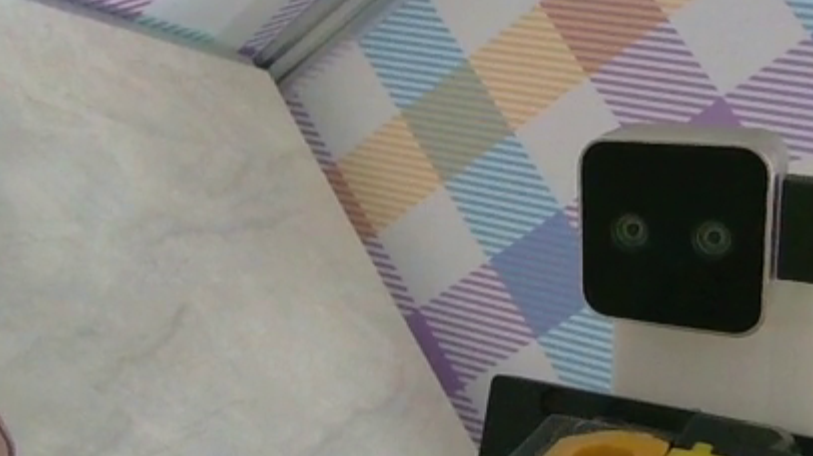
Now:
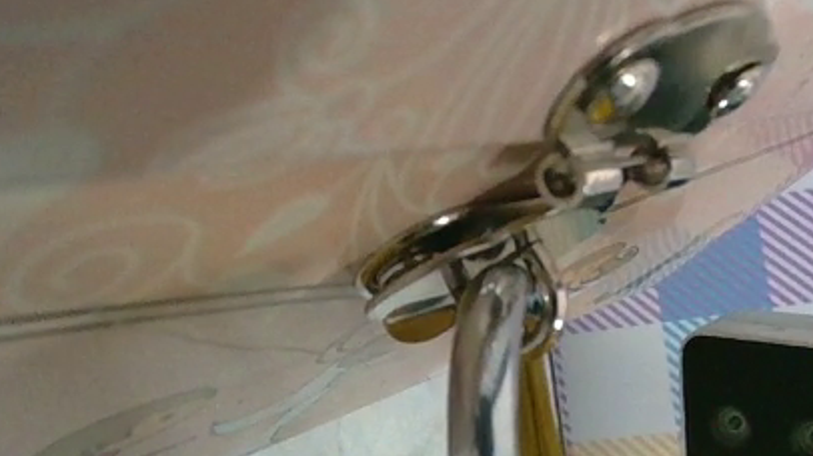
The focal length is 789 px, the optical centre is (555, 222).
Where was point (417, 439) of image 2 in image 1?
out of view
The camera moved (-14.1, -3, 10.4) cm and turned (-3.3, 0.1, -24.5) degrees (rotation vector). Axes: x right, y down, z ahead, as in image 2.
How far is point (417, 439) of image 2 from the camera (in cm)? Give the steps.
In image 1: out of view, so can't triangulate
Depth ≈ 37.2 cm
